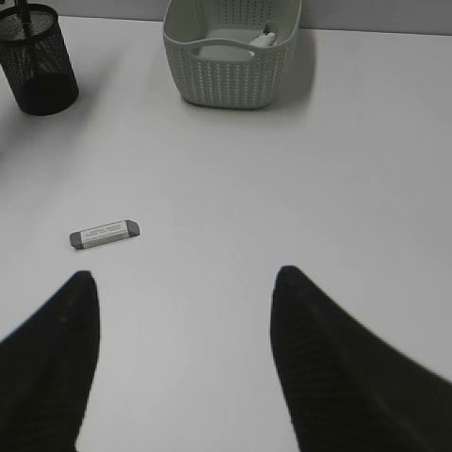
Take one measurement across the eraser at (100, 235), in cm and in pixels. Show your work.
True size: about 6.3 cm
Edge pixels: (71, 243), (137, 226)
Apparent size = sqrt((137 - 71)^2 + (243 - 226)^2) = 68 px
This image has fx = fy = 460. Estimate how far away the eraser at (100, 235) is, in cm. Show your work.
Distance from the camera = focal length * true size / apparent size = 460 * 6.3 / 68 = 42.6 cm
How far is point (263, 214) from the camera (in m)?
0.447
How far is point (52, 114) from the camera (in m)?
0.568
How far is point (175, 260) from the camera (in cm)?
42.0
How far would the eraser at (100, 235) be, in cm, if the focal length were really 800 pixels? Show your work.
Distance from the camera = focal length * true size / apparent size = 800 * 6.3 / 68 = 74.1 cm
